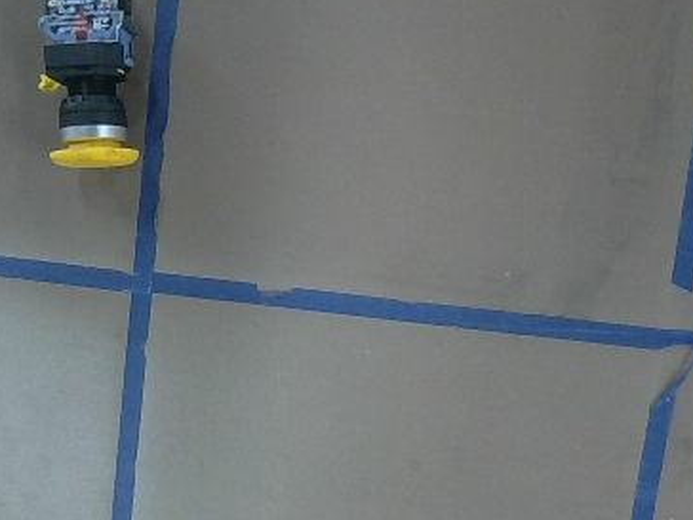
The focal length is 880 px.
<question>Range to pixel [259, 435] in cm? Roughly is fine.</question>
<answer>41</answer>
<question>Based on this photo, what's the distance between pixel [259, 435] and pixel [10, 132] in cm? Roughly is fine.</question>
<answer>18</answer>
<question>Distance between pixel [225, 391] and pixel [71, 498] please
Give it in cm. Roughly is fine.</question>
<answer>9</answer>
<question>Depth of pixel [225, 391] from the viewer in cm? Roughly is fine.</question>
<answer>41</answer>
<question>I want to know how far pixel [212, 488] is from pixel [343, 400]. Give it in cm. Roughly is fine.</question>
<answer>8</answer>
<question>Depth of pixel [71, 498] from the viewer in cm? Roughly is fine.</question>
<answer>42</answer>
